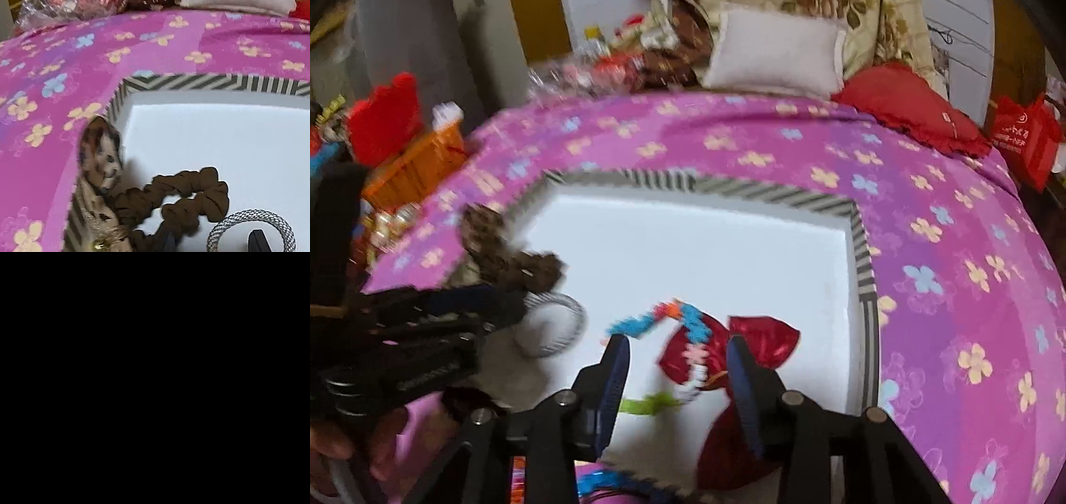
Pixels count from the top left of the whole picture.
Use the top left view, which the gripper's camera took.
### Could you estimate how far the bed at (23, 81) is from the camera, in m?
0.389 metres.

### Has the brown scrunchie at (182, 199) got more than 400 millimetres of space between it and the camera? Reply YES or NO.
NO.

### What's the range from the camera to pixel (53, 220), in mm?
169 millimetres.

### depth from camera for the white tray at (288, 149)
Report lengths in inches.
7.2 inches.

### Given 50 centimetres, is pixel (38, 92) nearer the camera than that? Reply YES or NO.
YES.

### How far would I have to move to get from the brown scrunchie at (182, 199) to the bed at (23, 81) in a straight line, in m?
0.391 metres.

